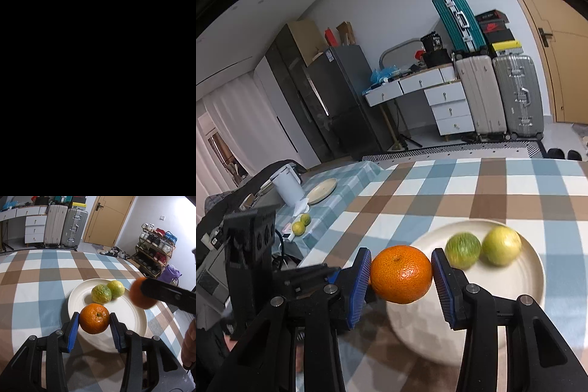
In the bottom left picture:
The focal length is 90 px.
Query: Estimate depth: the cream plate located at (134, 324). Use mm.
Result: 220 mm
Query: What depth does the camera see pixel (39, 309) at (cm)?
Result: 16.6 cm
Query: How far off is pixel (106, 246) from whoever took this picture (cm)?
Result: 229.9 cm
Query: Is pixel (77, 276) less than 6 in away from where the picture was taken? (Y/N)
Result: N
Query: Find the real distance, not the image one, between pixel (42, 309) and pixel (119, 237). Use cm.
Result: 265.6 cm
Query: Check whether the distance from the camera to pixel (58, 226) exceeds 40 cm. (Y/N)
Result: Y
